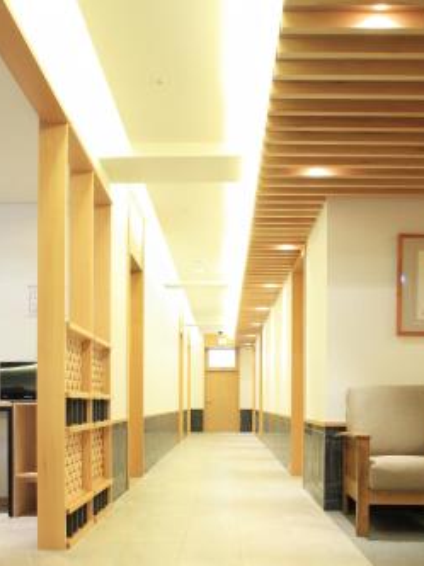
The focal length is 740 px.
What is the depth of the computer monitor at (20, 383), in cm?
584.4
